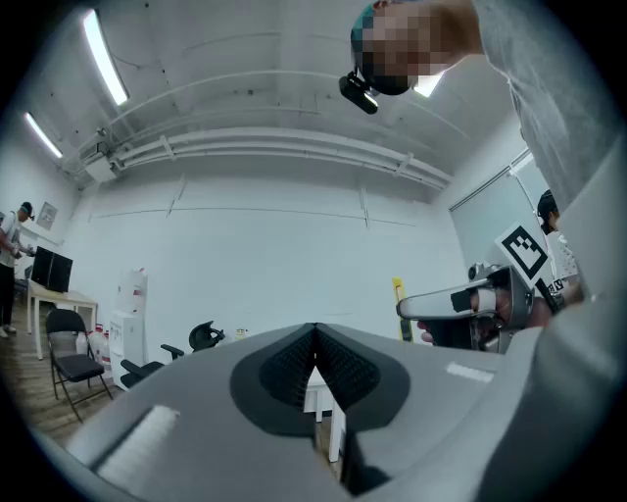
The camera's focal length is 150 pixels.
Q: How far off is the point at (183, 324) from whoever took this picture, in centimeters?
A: Estimated at 108.3 cm.
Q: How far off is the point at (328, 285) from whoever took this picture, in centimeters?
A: Estimated at 145.8 cm.
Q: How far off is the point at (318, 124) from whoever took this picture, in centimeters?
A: Estimated at 156.6 cm.
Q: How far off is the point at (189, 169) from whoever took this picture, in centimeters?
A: Estimated at 170.5 cm.
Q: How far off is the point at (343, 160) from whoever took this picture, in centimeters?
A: Estimated at 163.8 cm.
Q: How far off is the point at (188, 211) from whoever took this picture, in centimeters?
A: Estimated at 148.4 cm.
